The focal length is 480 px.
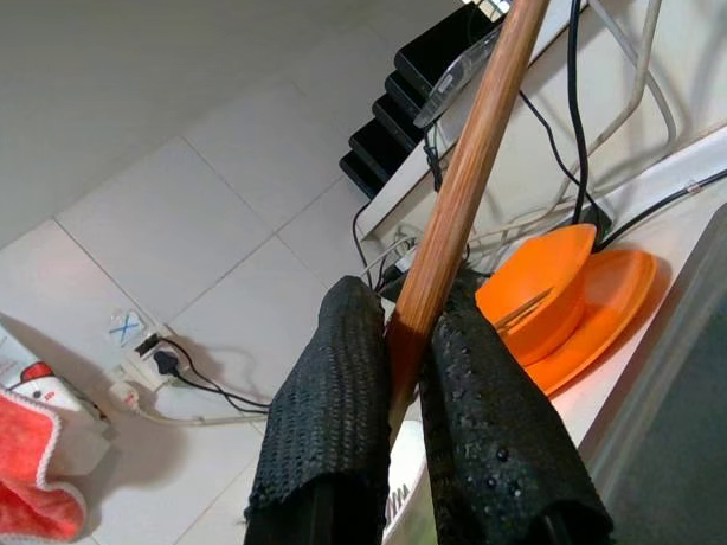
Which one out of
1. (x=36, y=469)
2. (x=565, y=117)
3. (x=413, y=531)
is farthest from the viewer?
(x=36, y=469)

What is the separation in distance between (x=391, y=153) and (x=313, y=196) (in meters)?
0.207

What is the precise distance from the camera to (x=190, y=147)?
0.916 metres

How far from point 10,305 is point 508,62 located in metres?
0.898

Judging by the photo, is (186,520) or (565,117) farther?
(186,520)

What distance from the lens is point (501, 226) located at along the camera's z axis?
66.7cm

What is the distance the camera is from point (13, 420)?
27.43 inches

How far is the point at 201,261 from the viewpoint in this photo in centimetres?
87.1

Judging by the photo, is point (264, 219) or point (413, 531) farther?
point (264, 219)

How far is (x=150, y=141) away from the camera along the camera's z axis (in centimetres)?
89.8

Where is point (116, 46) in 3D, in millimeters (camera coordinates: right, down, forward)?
(-482, -440, 921)

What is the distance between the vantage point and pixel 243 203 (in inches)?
36.25

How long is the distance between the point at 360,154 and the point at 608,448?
0.667 m

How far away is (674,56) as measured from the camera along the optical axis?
0.399 metres

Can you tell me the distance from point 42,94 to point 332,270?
61.9cm

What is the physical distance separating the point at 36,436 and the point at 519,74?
0.836 m

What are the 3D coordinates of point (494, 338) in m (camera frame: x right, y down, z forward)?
(0.021, 0.011, 0.076)

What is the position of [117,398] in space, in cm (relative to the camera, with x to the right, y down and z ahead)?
(-40.9, 21.0, 79.5)

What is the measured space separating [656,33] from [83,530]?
97.3 cm

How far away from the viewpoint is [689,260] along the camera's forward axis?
359mm

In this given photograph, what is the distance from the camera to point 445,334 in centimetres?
7.8

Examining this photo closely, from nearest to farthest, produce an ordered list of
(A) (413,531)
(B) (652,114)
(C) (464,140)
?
1. (C) (464,140)
2. (A) (413,531)
3. (B) (652,114)

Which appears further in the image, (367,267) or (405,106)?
(367,267)
